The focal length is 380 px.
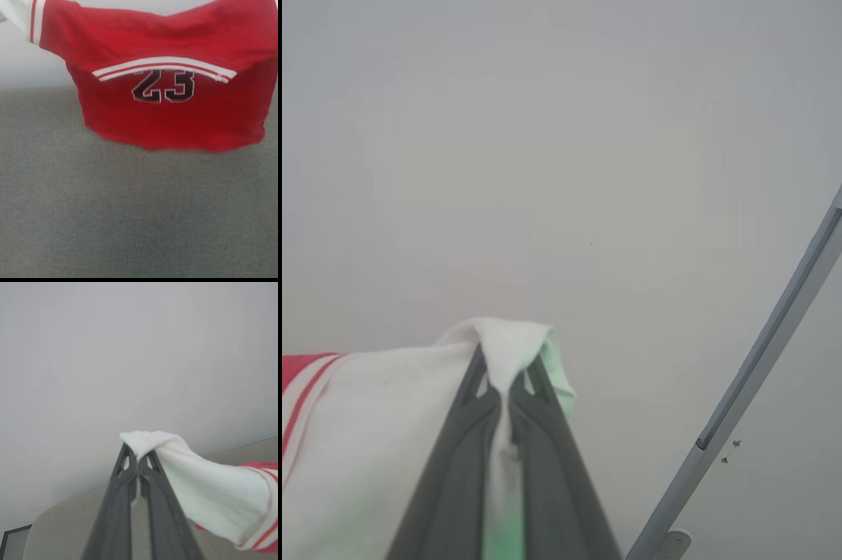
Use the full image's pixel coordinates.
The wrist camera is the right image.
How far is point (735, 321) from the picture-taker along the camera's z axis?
1.609 ft

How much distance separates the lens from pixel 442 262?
497 mm

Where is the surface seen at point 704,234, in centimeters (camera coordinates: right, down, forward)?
(15.7, -5.1, 46.0)

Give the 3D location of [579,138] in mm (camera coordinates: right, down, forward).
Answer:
(18, -158, 436)

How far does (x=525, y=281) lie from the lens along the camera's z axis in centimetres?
49.7

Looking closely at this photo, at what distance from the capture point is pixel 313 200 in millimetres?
478

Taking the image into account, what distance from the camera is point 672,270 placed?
47.6cm

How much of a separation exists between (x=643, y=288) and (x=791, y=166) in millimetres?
195

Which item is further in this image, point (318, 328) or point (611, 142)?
point (318, 328)

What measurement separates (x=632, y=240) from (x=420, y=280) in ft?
0.923

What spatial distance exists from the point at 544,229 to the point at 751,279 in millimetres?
243

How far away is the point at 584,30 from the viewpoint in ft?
1.321

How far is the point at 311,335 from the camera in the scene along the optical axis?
0.558m

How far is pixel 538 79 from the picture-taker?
0.419 metres

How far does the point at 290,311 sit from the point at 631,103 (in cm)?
56.7

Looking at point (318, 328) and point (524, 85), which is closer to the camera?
point (524, 85)

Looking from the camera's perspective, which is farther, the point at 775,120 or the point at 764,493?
the point at 764,493

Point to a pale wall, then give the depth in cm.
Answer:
(466,156), 44.9 cm
